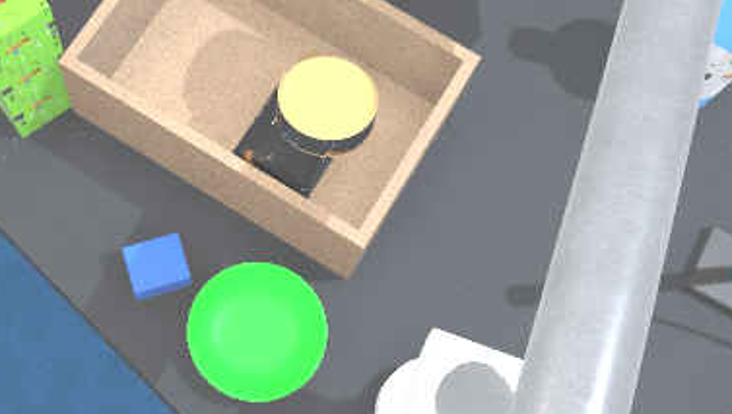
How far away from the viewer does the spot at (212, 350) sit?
1037 millimetres
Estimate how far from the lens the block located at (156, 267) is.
1027 millimetres
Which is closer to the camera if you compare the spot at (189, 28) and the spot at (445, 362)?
the spot at (445, 362)
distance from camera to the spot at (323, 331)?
1038 millimetres
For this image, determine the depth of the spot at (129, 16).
1046 millimetres
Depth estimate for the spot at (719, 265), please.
1110 millimetres
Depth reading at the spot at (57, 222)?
1058 millimetres
